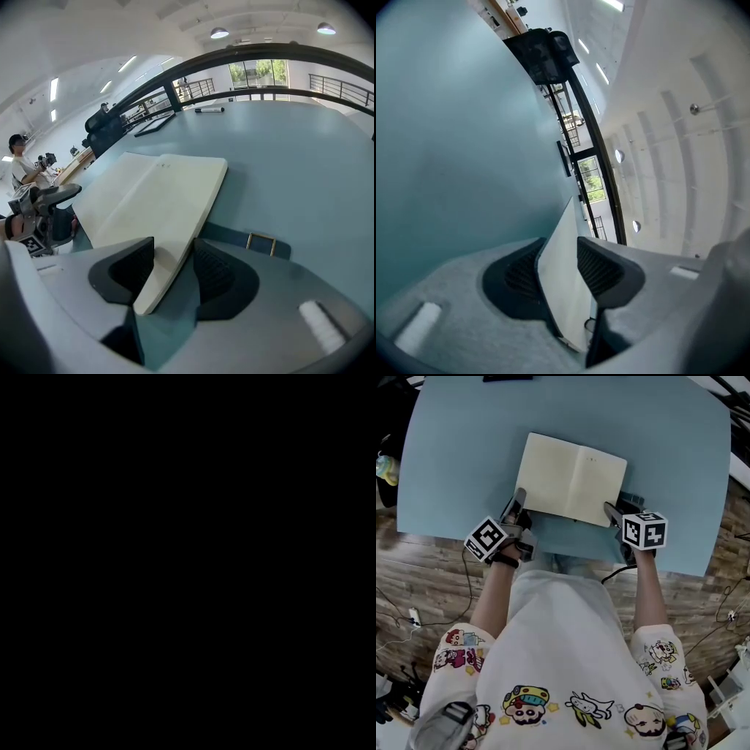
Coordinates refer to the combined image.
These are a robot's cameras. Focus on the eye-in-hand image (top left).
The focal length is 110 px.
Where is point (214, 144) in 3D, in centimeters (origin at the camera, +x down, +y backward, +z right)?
(-8.8, -21.8, 5.8)

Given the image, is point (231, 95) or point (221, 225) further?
point (231, 95)

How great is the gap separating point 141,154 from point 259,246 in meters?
0.321

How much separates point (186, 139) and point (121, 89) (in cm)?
619.3

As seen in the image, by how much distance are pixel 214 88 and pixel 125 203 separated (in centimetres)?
642.7

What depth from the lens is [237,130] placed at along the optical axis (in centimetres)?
23.0

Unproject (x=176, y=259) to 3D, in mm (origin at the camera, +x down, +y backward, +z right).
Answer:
(66, -90, -9)

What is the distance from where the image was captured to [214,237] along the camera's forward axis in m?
0.104

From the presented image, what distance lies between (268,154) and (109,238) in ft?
0.868

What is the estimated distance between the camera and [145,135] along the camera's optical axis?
445 mm

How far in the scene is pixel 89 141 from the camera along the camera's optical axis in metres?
0.898

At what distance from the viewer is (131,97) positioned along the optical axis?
2.104ft

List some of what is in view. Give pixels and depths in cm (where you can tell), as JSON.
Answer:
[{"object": "person", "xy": [20, 171]}, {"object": "small brass-coloured clasp", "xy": [261, 243], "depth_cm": 8.5}, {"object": "page block", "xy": [155, 196], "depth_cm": 14.9}]

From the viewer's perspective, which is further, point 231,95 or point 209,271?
point 231,95

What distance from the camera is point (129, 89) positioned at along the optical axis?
351.2cm

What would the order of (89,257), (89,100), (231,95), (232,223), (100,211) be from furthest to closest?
(89,100) > (231,95) > (100,211) > (232,223) > (89,257)

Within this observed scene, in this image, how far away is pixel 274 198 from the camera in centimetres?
10.9

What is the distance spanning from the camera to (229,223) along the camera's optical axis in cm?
10.9
